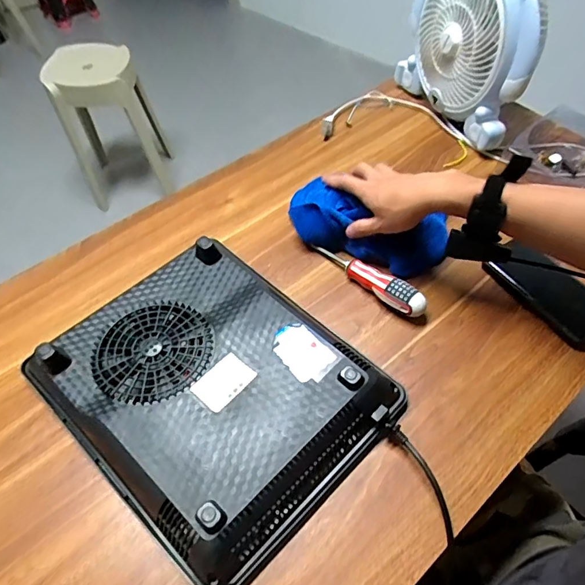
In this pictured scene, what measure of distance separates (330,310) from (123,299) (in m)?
0.240

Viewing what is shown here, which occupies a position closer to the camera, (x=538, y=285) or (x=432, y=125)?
(x=538, y=285)

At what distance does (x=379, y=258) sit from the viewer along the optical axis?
586mm

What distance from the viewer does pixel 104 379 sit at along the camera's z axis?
1.549 feet

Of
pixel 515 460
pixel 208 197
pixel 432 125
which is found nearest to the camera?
pixel 515 460

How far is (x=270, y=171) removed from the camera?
2.391 feet

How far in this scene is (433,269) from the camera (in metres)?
0.588

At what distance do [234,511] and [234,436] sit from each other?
67mm

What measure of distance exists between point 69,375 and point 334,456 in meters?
0.286

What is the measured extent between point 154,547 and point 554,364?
46.6cm

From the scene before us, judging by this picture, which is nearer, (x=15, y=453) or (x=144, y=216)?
(x=15, y=453)

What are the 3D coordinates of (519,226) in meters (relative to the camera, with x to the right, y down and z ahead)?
(0.230, -0.066, 0.443)

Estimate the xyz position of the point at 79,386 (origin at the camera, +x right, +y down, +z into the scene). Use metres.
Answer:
(-0.214, 0.097, 0.478)

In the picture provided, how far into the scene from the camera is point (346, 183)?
0.571 m

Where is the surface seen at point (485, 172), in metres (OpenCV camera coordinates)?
(0.311, -0.191, 0.714)

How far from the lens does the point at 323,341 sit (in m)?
0.476

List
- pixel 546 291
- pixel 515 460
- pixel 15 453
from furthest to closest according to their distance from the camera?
pixel 546 291 > pixel 15 453 > pixel 515 460

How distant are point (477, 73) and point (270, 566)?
0.707 metres

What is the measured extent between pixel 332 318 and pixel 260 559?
0.898ft

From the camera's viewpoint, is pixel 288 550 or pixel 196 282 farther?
pixel 196 282

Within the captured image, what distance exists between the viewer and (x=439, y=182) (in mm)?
477

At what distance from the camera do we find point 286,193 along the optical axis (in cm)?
68.6

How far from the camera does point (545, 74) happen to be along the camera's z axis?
32.57 inches
